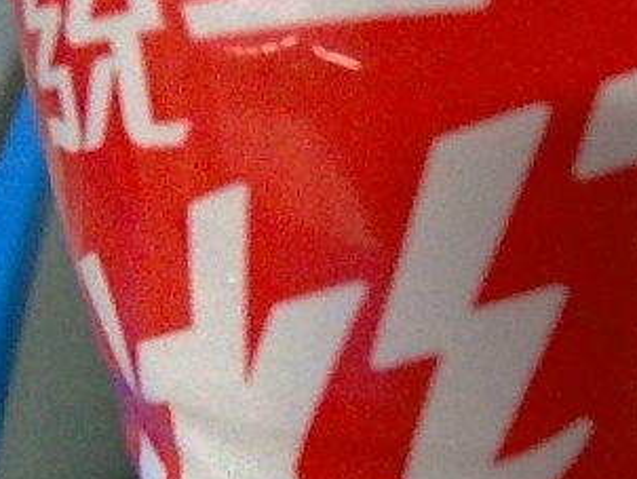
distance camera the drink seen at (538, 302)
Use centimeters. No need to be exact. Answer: 5 cm
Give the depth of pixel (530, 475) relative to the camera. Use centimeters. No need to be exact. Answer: 5 cm
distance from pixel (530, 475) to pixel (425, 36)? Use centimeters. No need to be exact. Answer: 3 cm
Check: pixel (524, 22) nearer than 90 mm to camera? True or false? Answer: true
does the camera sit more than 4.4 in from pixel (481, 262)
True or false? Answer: false
